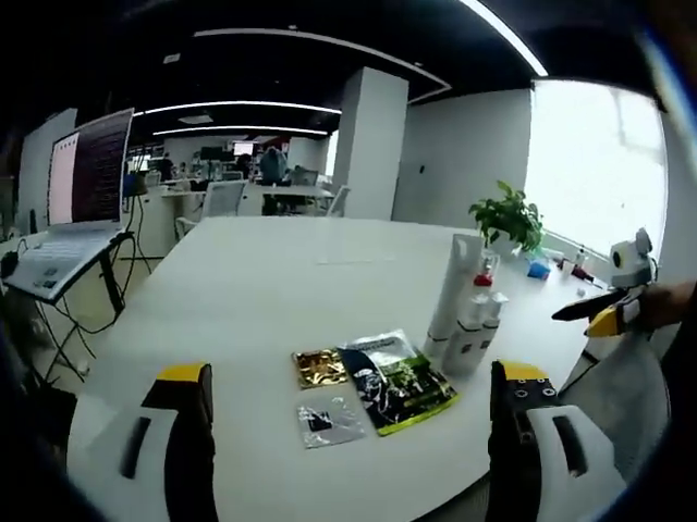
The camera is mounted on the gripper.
**Quick check: how far is the tall white tube at pixel (451, 285) from the spot at pixel (297, 291) in feet? Digits only.**
1.0

**The spot at pixel (394, 185): less than 7.3 feet from camera? Write 1 for yes and 0 for no.**
0

**What's farther from the viewpoint: the spot at pixel (307, 126) or the white table at pixel (251, 283)?**
spot at pixel (307, 126)

